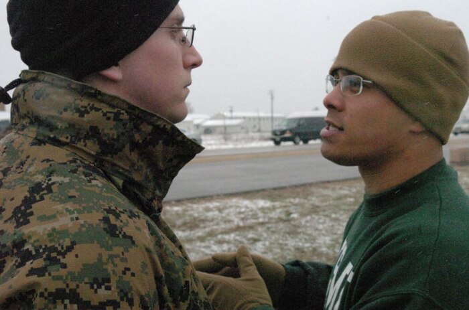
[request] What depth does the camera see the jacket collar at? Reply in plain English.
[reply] From where the picture was taken, the jacket collar is about 104.6 cm away.
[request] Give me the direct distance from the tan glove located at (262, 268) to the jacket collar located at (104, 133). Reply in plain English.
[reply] Straight-line distance, the tan glove located at (262, 268) to the jacket collar located at (104, 133): 40.6 cm.
